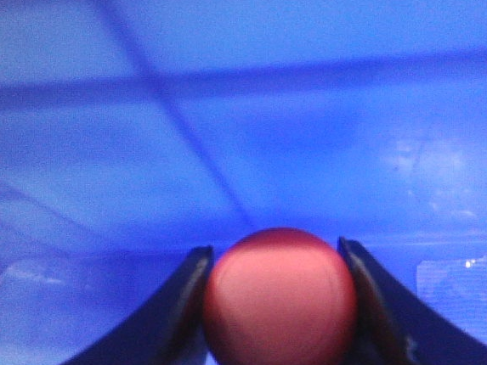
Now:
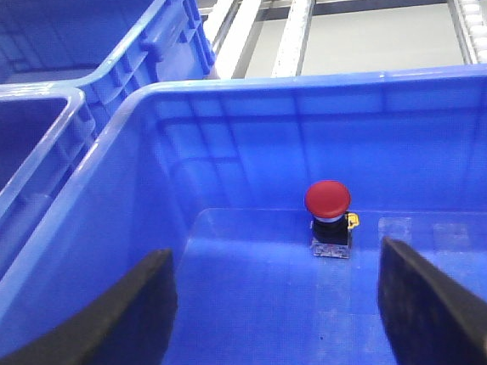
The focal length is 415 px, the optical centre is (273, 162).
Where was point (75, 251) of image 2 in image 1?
out of view
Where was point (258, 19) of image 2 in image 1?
out of view
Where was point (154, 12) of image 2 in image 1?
out of view
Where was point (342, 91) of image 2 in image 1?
out of view
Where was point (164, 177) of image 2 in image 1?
out of view
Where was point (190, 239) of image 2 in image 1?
out of view
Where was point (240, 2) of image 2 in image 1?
out of view
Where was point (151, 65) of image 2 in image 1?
out of view
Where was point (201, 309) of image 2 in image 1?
out of view
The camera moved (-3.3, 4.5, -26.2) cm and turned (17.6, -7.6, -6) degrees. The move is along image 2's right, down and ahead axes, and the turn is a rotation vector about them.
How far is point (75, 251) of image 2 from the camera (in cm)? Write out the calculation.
In image 1: out of view, so can't triangulate
Depth by eye ~ 26.8 cm
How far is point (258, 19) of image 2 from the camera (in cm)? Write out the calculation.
In image 1: out of view, so can't triangulate
Depth by eye ~ 81.1 cm
